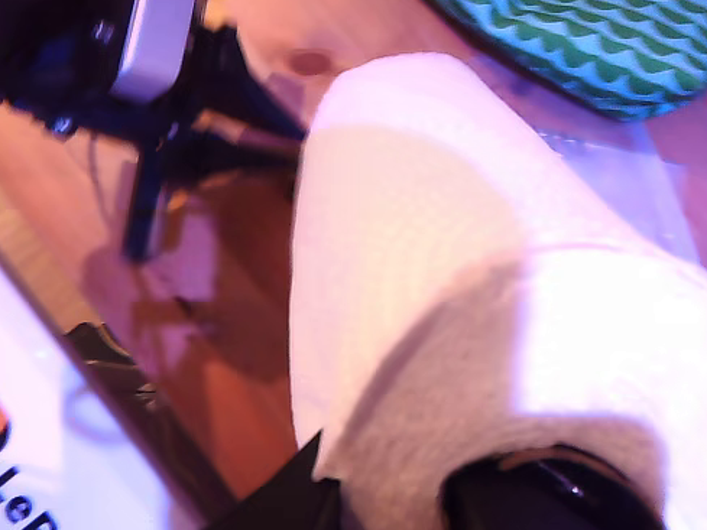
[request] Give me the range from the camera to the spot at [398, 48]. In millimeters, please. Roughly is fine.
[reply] The camera's distance to the spot at [398, 48] comes out to 420 mm.
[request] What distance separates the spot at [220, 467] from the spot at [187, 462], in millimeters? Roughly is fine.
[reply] The distance separating the spot at [220, 467] and the spot at [187, 462] is roughly 20 mm.
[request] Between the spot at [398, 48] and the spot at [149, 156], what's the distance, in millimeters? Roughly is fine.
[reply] Straight-line distance, the spot at [398, 48] to the spot at [149, 156]: 179 mm.
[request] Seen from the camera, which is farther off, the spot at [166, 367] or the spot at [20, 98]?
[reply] Looking at the spot at [166, 367] and the spot at [20, 98], the one further back is the spot at [166, 367].
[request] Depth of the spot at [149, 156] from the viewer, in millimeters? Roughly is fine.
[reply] The spot at [149, 156] sits 328 mm from the camera.
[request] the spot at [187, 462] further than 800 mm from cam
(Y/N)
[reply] N
